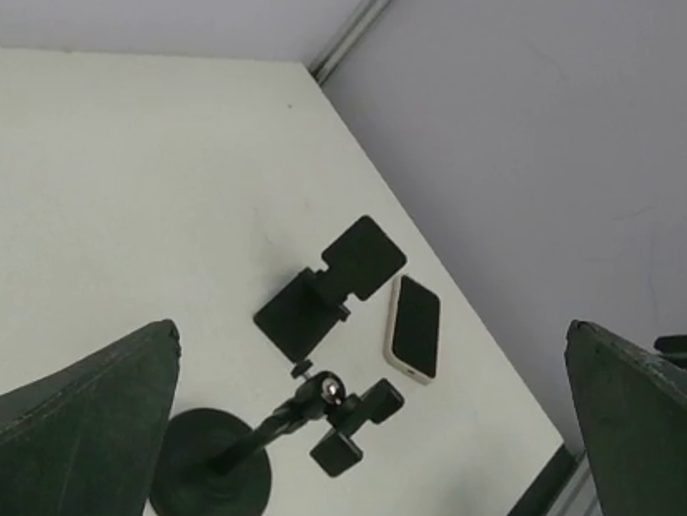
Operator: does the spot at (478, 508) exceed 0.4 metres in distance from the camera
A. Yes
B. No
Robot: A
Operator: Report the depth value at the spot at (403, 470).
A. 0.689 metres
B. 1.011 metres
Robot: A
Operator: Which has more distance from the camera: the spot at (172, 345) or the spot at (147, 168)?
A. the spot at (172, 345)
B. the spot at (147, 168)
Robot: B
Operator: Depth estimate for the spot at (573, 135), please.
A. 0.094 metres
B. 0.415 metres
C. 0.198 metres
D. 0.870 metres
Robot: D
